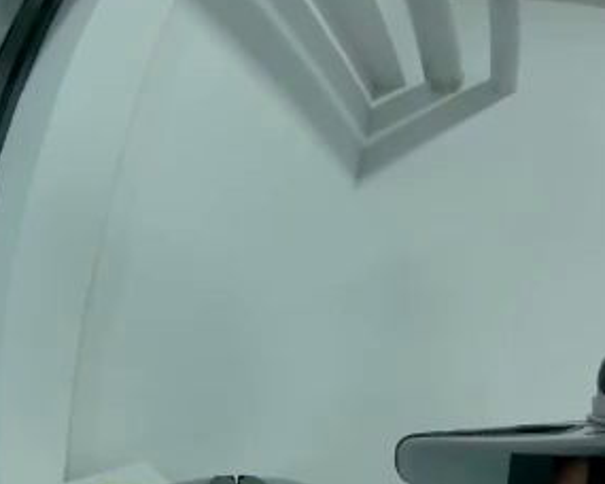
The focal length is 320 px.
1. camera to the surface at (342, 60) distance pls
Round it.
102 centimeters
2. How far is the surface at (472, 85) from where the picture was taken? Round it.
109 centimeters
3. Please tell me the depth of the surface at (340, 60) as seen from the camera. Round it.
101 centimeters
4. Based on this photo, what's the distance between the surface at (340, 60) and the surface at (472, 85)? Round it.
47 centimeters
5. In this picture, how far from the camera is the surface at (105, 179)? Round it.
38 centimeters
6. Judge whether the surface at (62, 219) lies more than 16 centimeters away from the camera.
yes
